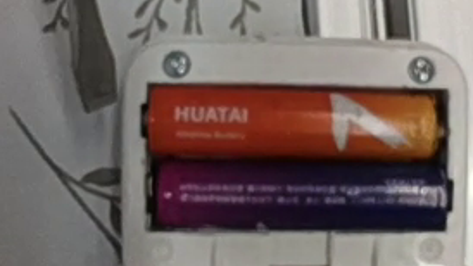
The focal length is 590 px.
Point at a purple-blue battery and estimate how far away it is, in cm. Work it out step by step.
Position in the image: (237, 196)
Edges: (154, 196), (449, 196)
Apparent span = 449 - 154 = 295 px
Real span: about 4.3 cm
Depth = focal length * real span / apparent span = 590 * 4.3 / 295 = 8.6 cm
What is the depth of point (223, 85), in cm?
8.4
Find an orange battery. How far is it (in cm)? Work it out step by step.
Position in the image: (195, 121)
Edges: (147, 121), (439, 125)
Apparent span = sqrt((439 - 147)^2 + (125 - 121)^2) = 292 px
Real span: about 4.3 cm
Depth = focal length * real span / apparent span = 590 * 4.3 / 292 = 8.7 cm
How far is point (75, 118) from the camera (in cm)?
9.7
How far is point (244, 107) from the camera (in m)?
0.083
